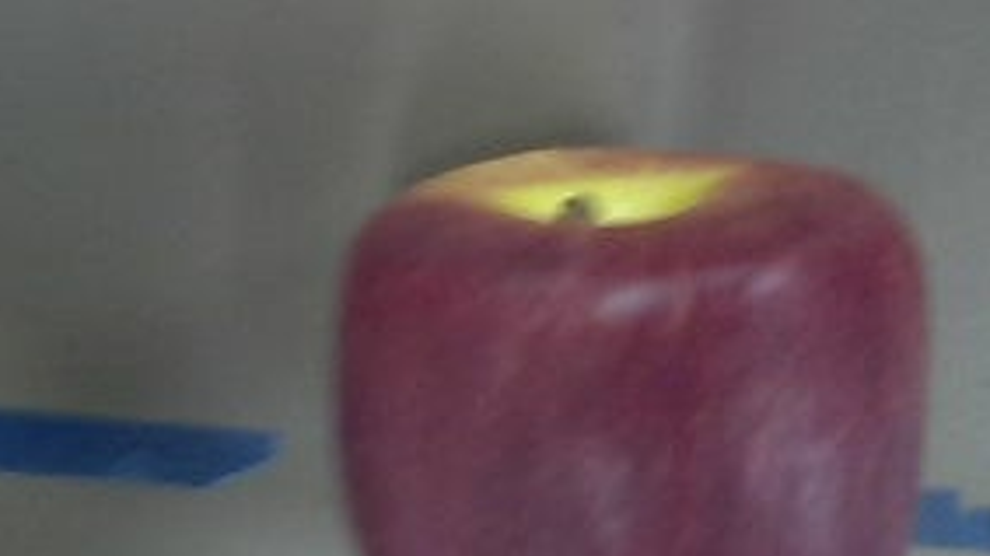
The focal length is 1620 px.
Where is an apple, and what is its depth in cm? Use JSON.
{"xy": [634, 368], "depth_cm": 18.3}
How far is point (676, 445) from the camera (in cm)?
18.4
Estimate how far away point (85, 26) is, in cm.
23.0
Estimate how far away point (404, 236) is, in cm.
20.3
